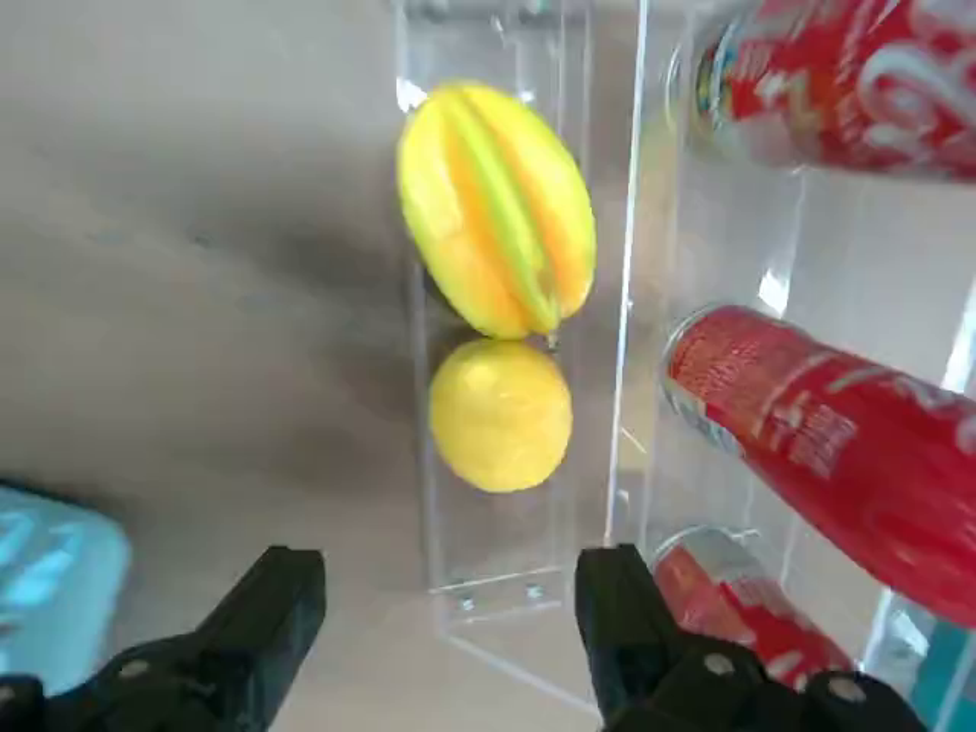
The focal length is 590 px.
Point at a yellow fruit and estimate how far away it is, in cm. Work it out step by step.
Position in the image: (500, 417)
Endpoints: (500, 340), (500, 491)
Apparent size = 491 − 340 = 151 px
Physical size ≈ 6.8 cm
Distance from the camera = focal length × physical size / apparent size = 590 × 6.8 / 151 = 26.6 cm
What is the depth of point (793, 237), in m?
0.318
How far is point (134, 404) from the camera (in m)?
0.270
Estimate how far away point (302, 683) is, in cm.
35.0
